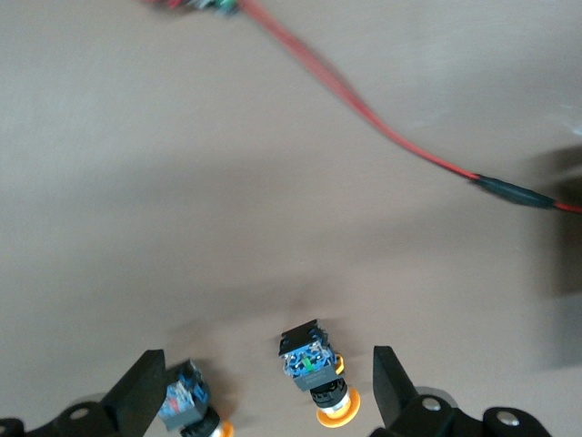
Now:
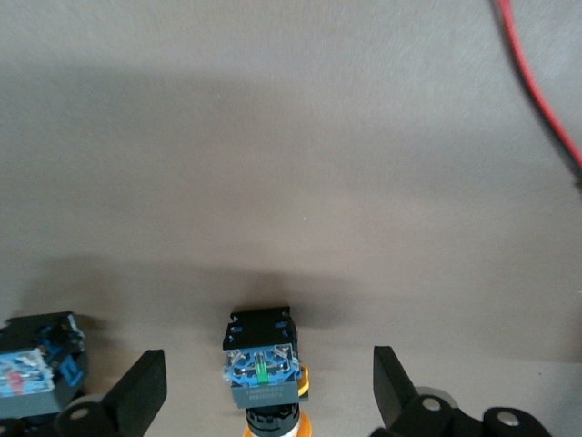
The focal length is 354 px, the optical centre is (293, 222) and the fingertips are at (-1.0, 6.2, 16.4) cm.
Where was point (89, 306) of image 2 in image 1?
[199, 352]
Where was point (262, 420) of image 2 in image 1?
[320, 396]
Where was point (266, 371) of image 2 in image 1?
[310, 363]
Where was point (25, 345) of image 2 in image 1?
[172, 381]
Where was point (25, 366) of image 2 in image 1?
[176, 393]
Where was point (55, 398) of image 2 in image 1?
[197, 410]
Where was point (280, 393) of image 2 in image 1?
[324, 375]
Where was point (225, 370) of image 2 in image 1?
[285, 369]
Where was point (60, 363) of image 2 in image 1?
[193, 389]
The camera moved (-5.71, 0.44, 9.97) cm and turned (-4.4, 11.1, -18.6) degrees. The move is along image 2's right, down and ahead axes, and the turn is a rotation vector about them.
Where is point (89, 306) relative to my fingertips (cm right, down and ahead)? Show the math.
Match in image 1: (199, 352)
Lens distortion: small
With the camera's turn undone = (199, 352) rotated by (4.4, -11.1, 18.6) degrees = (89, 282)
Disparity in y = 282 - 306 = -24 px
Pixels from centre = 282 - 222 = 60 px
Depth = (focal length × move down - pixels from centre × move ahead) / disparity = (354 × 0.44 - 60 × 9.97) / (-24) = (155.76 - 598.2) / (-24) = -442.44 / (-24) = 18.4 cm
Right of the camera ≈ -10.8 cm
Down from the camera ≈ 4.4 cm
From the fingertips = (right, down, depth) - fingertips = (-10.8, 4.4, 18.4) - (-1.0, 6.2, 16.4) = (-9.8, -1.8, 2.0) cm
Between the fingers? no
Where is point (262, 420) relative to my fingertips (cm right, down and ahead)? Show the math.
Match in image 1: (320, 396)
Lens distortion: small
With the camera's turn undone = (320, 396) rotated by (4.4, -11.1, 18.6) degrees = (201, 355)
Disparity in y = 355 - 420 = -65 px
Pixels from centre = 355 - 222 = 133 px
Depth = (focal length × move down - pixels from centre × move ahead) / disparity = (354 × 0.44 - 133 × 9.97) / (-65) = (155.76 - 1326.01) / (-65) = -1170.25 / (-65) = 18.0 cm
Right of the camera = (x - centre x) × depth / focal length = (262 - 293) × 18.0 / 354 = -1.6 cm
Down from the camera = (y - centre y) × depth / focal length = (420 - 222) × 18.0 / 354 = 10.1 cm
From the fingertips = (right, down, depth) - fingertips = (-1.6, 10.1, 18.0) - (-1.0, 6.2, 16.4) = (-0.6, 3.9, 1.6) cm
Between the fingers? no
